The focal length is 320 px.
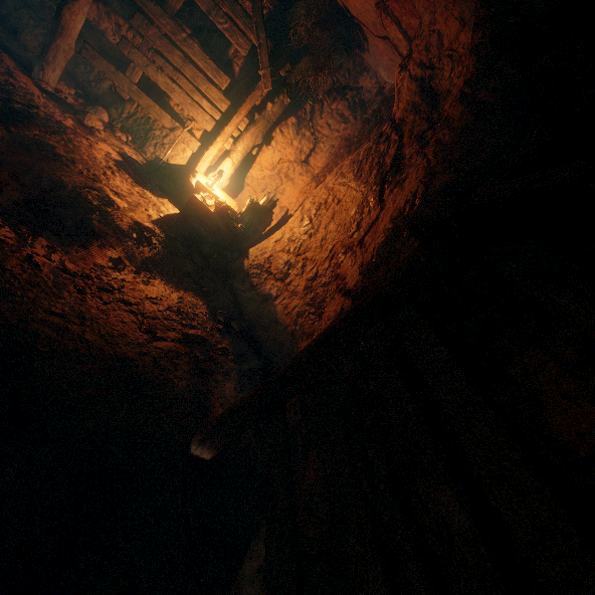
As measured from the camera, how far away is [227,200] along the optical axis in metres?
6.89

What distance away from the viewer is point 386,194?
154 inches

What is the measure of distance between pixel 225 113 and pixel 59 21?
296cm

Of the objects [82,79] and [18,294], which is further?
[82,79]

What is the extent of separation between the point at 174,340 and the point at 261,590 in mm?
2573

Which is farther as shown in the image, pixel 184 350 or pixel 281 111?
pixel 281 111

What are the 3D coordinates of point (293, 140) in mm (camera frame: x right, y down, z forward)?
(-88, -3558, 7341)

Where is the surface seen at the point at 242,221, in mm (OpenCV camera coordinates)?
(-1161, -1600, 6780)

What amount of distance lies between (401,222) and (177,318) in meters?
2.96

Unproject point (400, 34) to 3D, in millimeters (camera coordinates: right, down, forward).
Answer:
(1514, -3878, 4860)

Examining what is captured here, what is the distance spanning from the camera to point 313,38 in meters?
5.88

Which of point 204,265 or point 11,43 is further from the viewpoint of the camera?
point 11,43

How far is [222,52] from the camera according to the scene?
6.43 m

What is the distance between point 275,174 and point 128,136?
3.26 meters

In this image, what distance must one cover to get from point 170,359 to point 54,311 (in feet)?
3.85

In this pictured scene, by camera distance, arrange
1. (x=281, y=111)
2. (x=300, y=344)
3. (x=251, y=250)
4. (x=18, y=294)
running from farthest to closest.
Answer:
(x=281, y=111)
(x=251, y=250)
(x=300, y=344)
(x=18, y=294)

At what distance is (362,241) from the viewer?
399 cm

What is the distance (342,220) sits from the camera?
179 inches

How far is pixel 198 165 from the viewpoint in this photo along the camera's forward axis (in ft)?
22.6

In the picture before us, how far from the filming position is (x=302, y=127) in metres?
7.28

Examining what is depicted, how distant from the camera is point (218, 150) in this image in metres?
6.85

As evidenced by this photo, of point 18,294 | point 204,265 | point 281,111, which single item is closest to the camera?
point 18,294

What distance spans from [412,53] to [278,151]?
12.1 ft
